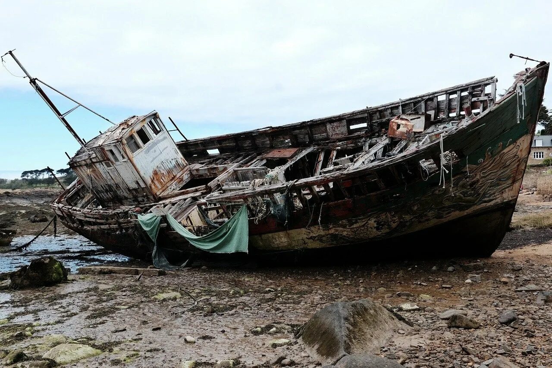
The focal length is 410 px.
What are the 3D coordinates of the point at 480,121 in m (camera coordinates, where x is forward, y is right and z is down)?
(7.54, 3.77, -1.16)

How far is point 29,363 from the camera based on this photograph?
5.12 metres

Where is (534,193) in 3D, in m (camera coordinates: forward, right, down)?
(21.64, 13.71, 0.50)

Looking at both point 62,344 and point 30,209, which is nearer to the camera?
point 62,344

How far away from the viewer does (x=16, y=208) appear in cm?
3148

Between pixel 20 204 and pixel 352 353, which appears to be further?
pixel 20 204

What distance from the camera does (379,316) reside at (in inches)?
207

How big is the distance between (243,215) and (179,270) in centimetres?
291

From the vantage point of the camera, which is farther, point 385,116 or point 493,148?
point 385,116

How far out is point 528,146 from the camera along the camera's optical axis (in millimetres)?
8141

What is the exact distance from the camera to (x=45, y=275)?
10.1 m

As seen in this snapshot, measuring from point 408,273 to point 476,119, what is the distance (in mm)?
3355

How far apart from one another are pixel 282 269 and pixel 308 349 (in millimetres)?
5535

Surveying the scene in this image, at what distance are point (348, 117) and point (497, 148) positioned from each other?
19.2ft

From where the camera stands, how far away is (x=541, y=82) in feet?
26.2

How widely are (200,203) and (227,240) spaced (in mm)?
1437

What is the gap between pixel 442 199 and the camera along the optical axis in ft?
26.8

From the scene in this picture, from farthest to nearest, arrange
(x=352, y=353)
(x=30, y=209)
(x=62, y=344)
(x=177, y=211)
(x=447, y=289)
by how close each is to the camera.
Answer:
1. (x=30, y=209)
2. (x=177, y=211)
3. (x=447, y=289)
4. (x=62, y=344)
5. (x=352, y=353)

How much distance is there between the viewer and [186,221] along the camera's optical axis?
11.5 metres

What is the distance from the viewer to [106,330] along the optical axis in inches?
257

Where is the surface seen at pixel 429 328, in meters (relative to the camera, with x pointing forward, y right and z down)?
(5.32, 1.99, 1.88)

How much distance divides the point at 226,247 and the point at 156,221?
8.78ft

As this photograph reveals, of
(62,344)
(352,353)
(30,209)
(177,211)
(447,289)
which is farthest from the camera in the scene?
(30,209)
